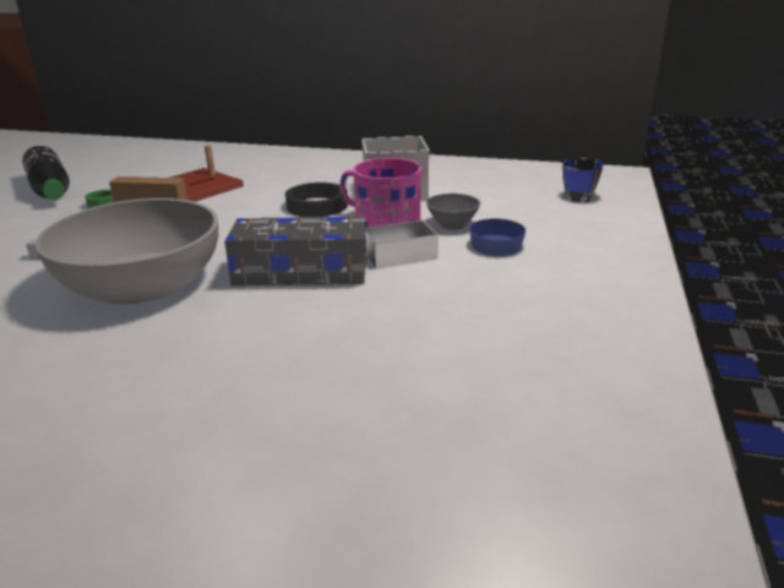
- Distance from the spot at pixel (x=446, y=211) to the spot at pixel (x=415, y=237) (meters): 0.061 m
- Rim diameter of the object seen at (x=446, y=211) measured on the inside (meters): 0.075 m
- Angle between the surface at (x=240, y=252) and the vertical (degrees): 0 degrees
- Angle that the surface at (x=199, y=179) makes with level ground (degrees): 0 degrees
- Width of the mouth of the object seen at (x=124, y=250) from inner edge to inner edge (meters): 0.199 m
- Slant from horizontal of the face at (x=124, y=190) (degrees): 90 degrees
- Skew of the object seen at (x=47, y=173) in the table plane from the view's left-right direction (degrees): 59 degrees
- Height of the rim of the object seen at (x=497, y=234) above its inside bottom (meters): 0.024 m
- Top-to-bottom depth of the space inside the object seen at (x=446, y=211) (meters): 0.034 m
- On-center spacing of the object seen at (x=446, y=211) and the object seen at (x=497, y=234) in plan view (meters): 0.094 m
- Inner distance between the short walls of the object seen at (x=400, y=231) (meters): 0.082 m
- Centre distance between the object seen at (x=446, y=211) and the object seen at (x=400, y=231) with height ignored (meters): 0.130 m
